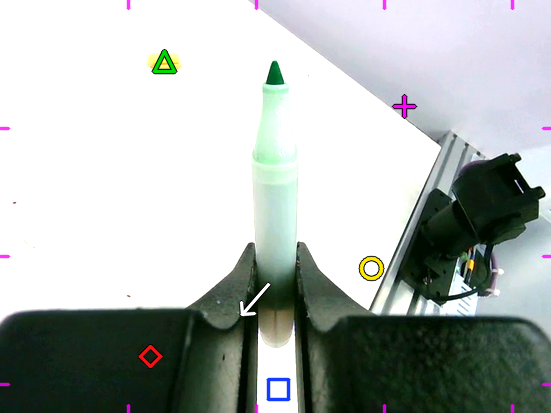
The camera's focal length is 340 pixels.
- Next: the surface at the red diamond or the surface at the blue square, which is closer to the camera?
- The surface at the red diamond
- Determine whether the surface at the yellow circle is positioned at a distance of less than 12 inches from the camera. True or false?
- False
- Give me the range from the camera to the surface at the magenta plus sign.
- Approximately 27.7 inches
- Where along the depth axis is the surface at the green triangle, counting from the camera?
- Approximately 18.3 inches
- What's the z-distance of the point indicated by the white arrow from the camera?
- Approximately 3.0 inches
